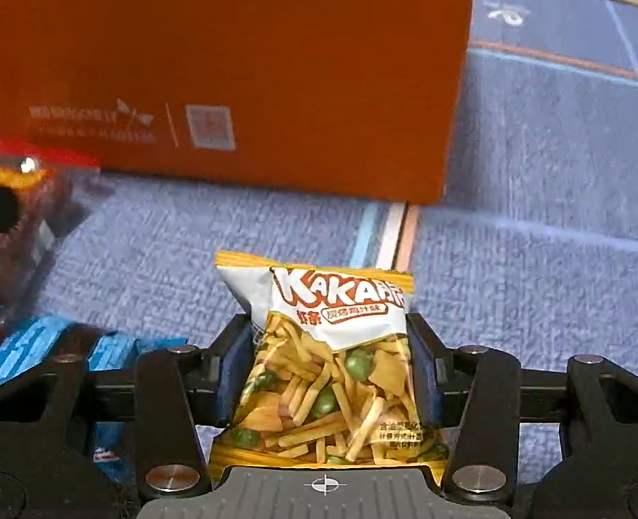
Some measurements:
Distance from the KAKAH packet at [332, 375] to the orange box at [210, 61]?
~13.3 cm.
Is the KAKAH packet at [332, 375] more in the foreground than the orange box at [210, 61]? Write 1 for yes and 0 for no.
1
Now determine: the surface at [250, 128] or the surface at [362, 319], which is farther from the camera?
The surface at [250, 128].
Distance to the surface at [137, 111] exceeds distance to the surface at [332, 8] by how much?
~5.1 cm.
